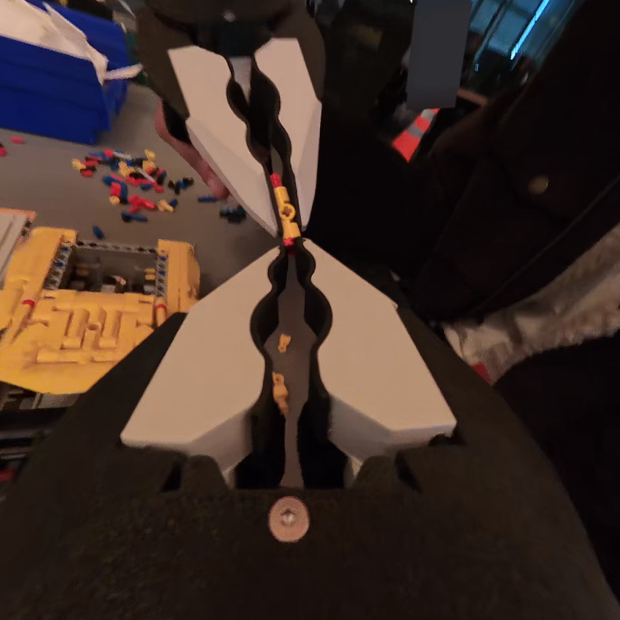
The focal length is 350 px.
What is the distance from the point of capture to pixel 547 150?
27.5 cm

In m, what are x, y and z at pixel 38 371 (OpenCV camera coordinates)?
(-0.122, 0.027, 0.155)

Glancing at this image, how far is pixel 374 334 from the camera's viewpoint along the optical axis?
0.09 metres

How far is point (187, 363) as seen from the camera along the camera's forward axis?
80 millimetres

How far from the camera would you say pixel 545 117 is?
0.27m

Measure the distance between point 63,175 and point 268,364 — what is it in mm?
404

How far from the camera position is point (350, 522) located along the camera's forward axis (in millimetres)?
53

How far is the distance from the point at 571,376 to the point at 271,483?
0.753 feet

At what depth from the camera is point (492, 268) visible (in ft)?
1.12

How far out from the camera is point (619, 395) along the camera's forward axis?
24.7 cm

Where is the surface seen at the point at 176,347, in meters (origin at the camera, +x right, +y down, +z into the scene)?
(-0.032, 0.008, 0.084)

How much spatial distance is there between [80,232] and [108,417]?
308 millimetres

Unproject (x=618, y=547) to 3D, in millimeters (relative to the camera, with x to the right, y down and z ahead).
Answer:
(191, 146, 240)

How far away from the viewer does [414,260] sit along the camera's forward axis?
15.88 inches

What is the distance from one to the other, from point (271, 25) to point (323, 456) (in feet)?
0.85

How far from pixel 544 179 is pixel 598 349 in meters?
0.14

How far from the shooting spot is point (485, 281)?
0.35 metres

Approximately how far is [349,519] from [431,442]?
0.076 ft
